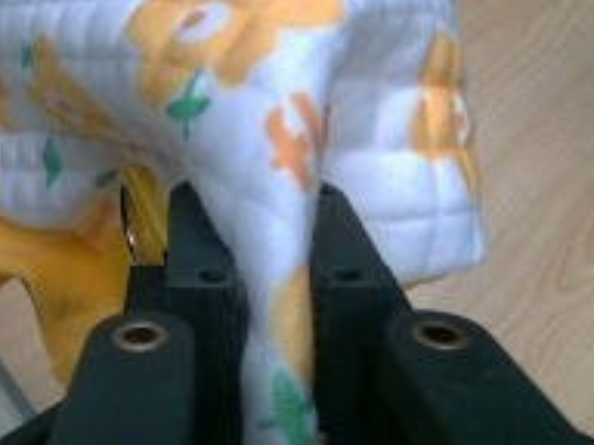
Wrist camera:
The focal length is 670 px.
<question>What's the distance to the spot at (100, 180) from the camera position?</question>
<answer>14.9 centimetres.</answer>
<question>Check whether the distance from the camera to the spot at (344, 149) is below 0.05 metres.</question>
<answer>No.</answer>
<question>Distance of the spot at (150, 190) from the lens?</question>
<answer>14.0 centimetres.</answer>
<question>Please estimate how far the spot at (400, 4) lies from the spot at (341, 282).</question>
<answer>5.0 centimetres.</answer>
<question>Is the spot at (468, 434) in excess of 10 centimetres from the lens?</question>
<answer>No.</answer>
